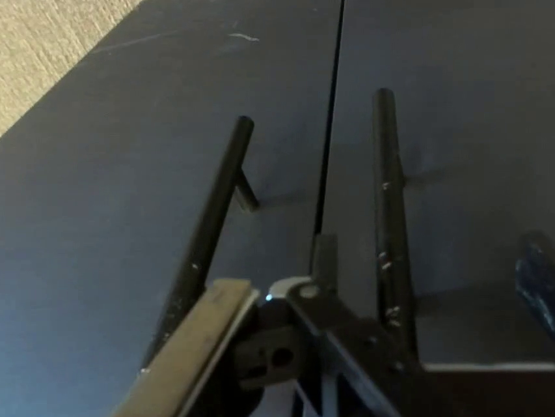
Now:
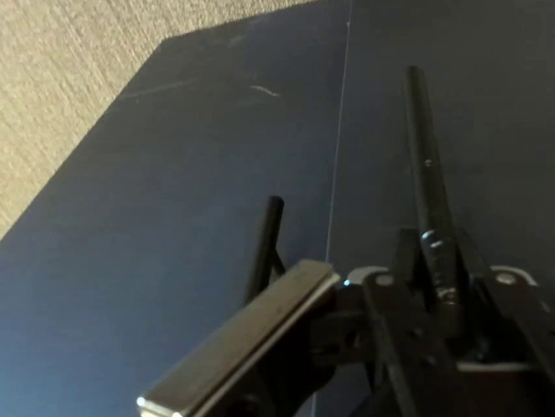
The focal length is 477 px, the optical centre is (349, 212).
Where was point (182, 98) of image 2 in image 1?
[157, 49]
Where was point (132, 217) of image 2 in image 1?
[94, 158]
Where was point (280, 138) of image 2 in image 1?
[259, 77]
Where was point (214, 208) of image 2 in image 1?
[183, 145]
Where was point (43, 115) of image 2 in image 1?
[21, 88]
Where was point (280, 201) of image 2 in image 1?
[249, 122]
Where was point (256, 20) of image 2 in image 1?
out of view
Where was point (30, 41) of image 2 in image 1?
[4, 7]
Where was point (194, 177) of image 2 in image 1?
[163, 118]
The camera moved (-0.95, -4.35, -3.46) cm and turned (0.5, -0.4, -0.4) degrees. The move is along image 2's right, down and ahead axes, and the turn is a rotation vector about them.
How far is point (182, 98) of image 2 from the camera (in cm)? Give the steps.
In image 1: (157, 49)
Lens distortion: small
Without the rotation = (157, 49) rotated by (-0.5, 0.4, 0.4) degrees = (163, 53)
Shift in y = 53 - 98 = -45 px
Pixels from centre = 53 - 212 = -159 px
Depth = (focal length * move down - pixels from centre * move ahead) / shift = (477 * (-4.35) - (-159) * (-3.46)) / (-45) = (-2074.95 - 550.14) / (-45) = -2625.09 / (-45) = 58.3 cm
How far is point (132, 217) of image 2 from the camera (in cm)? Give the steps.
In image 1: (94, 158)
Lens distortion: small
Without the rotation = (94, 158) rotated by (-0.5, 0.4, 0.4) degrees = (99, 161)
Shift in y = 161 - 217 = -56 px
Pixels from centre = 161 - 212 = -51 px
Depth = (focal length * move down - pixels from centre * move ahead) / shift = (477 * (-4.35) - (-51) * (-3.46)) / (-56) = (-2074.95 - 176.46) / (-56) = -2251.41 / (-56) = 40.2 cm
